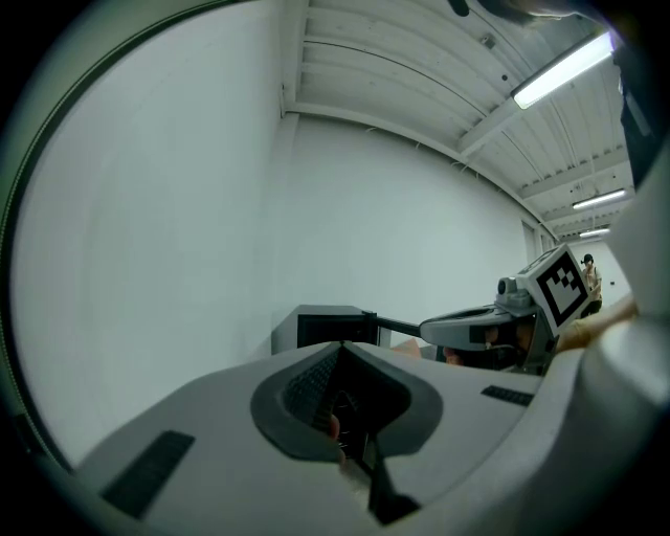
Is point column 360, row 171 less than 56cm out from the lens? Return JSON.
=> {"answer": false}
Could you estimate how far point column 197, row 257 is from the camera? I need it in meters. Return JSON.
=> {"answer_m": 0.425}
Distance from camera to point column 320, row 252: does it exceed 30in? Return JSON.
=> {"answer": true}
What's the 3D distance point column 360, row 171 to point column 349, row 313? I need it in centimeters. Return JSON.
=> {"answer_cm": 116.5}
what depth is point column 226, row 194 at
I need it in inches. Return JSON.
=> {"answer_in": 22.3}
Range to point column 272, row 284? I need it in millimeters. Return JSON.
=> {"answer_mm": 968}
